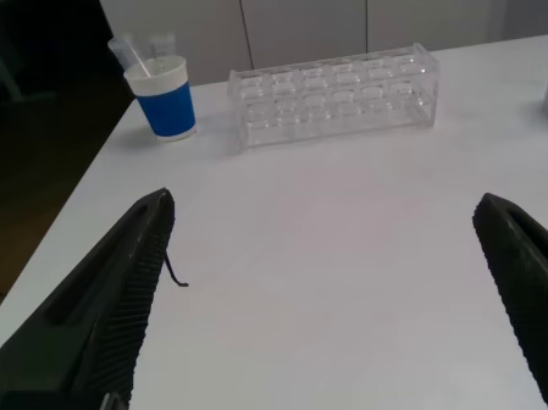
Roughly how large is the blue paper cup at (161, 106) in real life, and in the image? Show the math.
Physical size: about 10.1 cm
Endpoints: (153, 60), (167, 141)
Size in pixels = sqrt((167 - 153)^2 + (141 - 60)^2) = 82 px
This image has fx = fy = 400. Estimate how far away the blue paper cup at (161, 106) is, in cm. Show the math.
Depth = focal length * physical size / size in pixels = 400 * 10.1 / 82 = 49.3 cm
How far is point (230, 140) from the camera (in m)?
0.51
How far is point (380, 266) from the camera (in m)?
0.32
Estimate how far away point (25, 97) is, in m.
3.13
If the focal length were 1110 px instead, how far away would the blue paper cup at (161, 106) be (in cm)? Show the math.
Depth = focal length * physical size / size in pixels = 1110 * 10.1 / 82 = 136.7 cm
